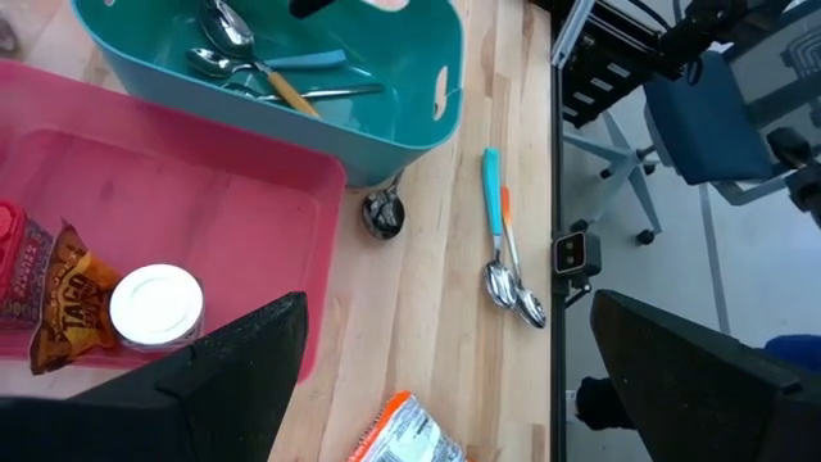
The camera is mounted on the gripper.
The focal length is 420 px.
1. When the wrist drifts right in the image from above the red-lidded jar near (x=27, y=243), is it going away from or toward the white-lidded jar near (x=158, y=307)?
toward
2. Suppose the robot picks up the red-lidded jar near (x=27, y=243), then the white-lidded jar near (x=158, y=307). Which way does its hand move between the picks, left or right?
right
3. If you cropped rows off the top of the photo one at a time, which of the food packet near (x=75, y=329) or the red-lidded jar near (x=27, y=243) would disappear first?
the red-lidded jar
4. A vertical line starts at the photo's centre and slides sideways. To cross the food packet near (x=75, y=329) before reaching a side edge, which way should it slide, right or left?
left
